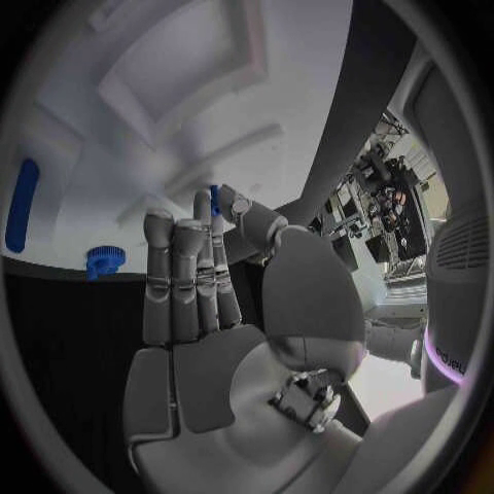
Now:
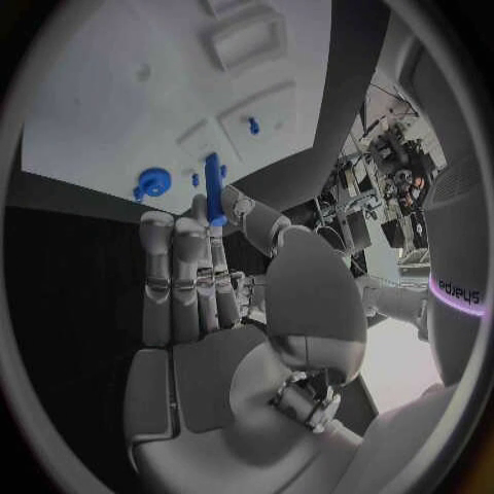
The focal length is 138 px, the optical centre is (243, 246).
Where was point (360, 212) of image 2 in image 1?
[346, 236]
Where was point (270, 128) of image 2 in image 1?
[246, 190]
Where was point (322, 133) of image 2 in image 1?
[313, 182]
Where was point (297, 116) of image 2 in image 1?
[284, 171]
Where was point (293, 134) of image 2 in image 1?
[278, 190]
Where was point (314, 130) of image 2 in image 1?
[304, 181]
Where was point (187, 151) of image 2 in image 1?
[138, 228]
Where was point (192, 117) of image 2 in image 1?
[132, 194]
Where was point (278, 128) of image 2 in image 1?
[257, 188]
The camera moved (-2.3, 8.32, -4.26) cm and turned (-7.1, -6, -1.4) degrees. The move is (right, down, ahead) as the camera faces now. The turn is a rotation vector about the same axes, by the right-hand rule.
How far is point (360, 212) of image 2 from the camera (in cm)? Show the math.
Same point in image 1: (346, 236)
Lens distortion: too large to triangulate
Estimated depth: about 106.0 cm
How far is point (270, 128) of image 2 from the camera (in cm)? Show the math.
Same point in image 1: (246, 190)
Lens distortion: too large to triangulate
Estimated depth: about 19.4 cm
